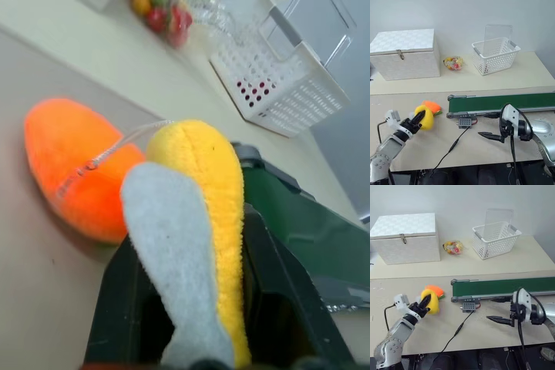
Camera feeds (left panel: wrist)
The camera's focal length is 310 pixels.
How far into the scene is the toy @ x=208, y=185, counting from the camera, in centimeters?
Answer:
From where the picture was taken, the toy @ x=208, y=185 is about 7.2 cm away.
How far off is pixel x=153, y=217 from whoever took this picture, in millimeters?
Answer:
Pixel x=153, y=217 has a depth from the camera of 61 mm.
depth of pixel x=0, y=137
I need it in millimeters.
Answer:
The estimated depth of pixel x=0, y=137 from the camera is 159 mm.
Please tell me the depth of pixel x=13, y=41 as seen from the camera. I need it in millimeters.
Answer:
The distance between the lens and pixel x=13, y=41 is 213 mm.
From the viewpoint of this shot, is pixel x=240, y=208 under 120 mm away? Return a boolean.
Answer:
True
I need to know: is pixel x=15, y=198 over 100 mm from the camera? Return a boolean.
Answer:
True
